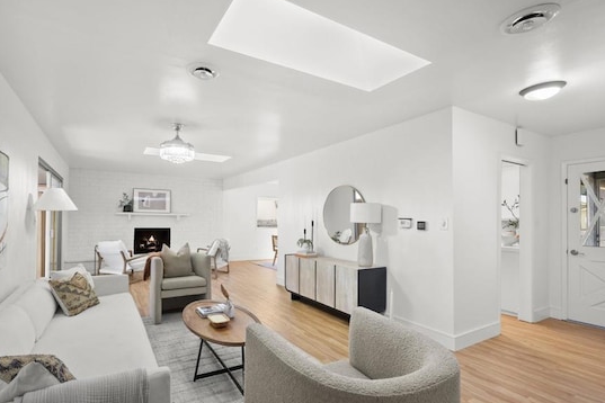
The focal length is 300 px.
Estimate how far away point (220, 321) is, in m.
2.358
